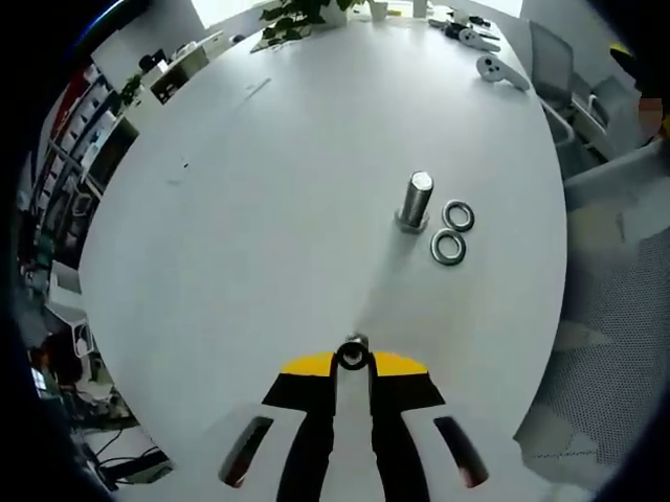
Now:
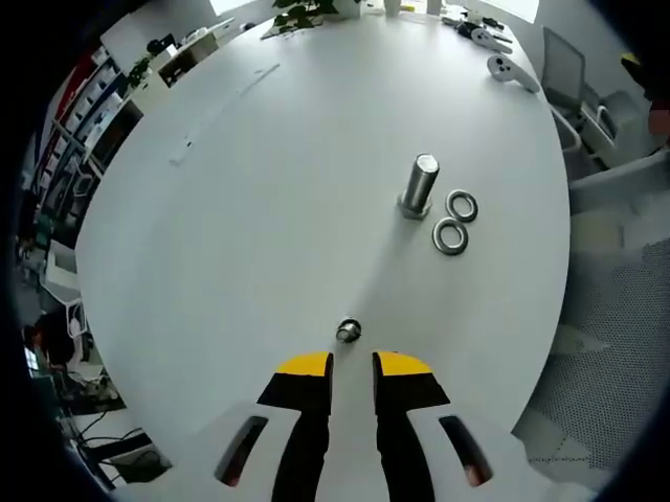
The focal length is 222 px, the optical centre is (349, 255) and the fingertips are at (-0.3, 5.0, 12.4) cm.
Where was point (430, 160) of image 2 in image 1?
[425, 177]
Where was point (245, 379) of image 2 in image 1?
[251, 385]
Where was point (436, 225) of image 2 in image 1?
[433, 237]
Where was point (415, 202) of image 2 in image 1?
[412, 217]
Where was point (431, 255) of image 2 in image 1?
[430, 266]
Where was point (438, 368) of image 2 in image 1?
[440, 373]
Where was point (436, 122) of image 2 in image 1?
[428, 132]
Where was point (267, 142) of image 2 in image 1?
[263, 160]
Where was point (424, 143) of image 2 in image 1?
[417, 155]
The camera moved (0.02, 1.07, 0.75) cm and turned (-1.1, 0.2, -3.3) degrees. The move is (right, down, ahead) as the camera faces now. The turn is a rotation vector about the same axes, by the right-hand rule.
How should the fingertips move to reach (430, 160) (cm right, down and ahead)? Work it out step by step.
Same point in image 1: (425, 177)
Lens distortion: too large to triangulate
Estimated depth ≈ 13.7 cm
Right of the camera ≈ 5.7 cm
Down from the camera ≈ -6.6 cm
Offset = (right, down, depth) - fingertips = (5.7, -6.6, 13.7) - (-0.3, 5.0, 12.4) = (6.0, -11.6, 1.3) cm
Between the fingers? no
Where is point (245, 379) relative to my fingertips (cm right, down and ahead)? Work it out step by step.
Same point in image 1: (251, 385)
Lens distortion: too large to triangulate
Estimated depth ≈ 17.3 cm
Right of the camera ≈ -10.0 cm
Down from the camera ≈ 11.9 cm
Offset = (right, down, depth) - fingertips = (-10.0, 11.9, 17.3) - (-0.3, 5.0, 12.4) = (-9.7, 6.9, 4.9) cm
Between the fingers? no
